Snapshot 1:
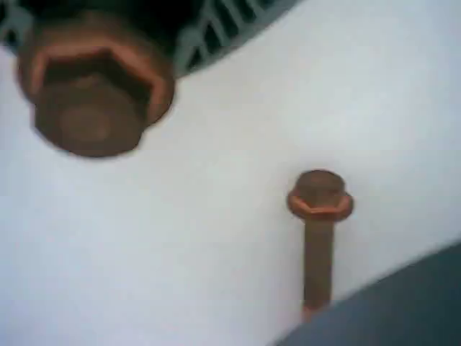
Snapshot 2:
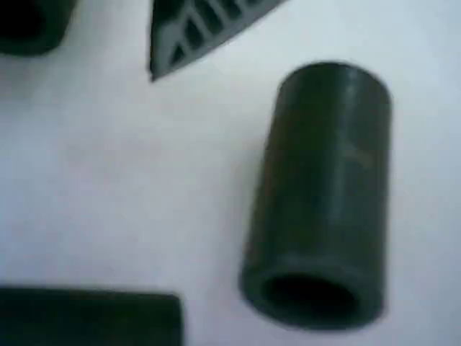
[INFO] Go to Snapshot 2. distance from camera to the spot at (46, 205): 157 millimetres.
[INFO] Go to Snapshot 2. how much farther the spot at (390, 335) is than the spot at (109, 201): 39 millimetres.
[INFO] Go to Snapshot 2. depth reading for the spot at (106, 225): 161 millimetres.
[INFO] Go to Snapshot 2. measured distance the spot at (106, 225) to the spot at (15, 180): 45 millimetres.
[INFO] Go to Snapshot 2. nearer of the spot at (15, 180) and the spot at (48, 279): The spot at (15, 180).
